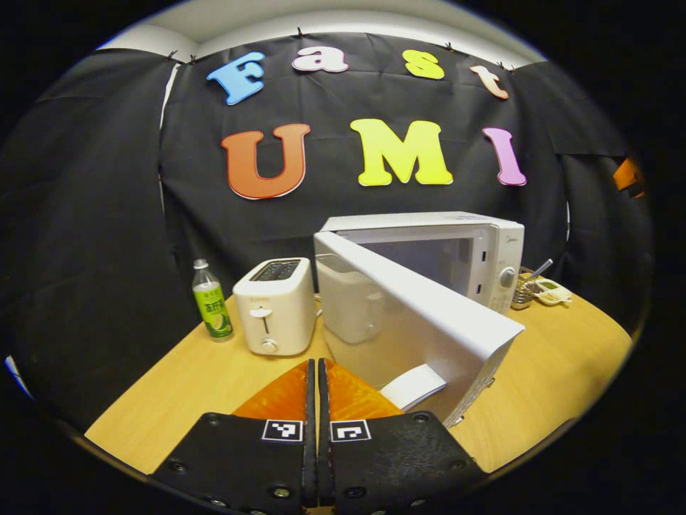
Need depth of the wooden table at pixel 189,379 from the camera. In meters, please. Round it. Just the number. 0.28
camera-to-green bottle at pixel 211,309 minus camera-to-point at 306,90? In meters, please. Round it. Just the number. -0.23
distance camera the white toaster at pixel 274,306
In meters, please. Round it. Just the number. 0.35
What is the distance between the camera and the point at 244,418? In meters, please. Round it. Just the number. 0.06
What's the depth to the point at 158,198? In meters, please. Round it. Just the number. 0.56
